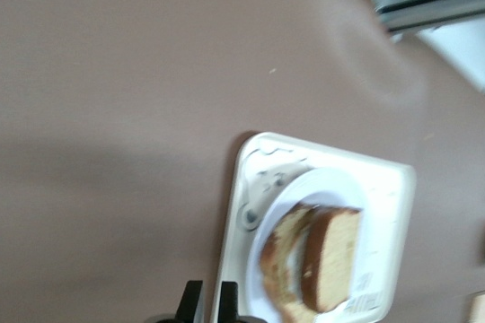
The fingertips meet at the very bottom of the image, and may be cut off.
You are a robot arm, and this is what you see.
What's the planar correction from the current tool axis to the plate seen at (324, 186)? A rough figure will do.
13 cm right; 3 cm up
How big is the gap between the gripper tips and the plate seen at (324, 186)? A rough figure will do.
About 33 cm
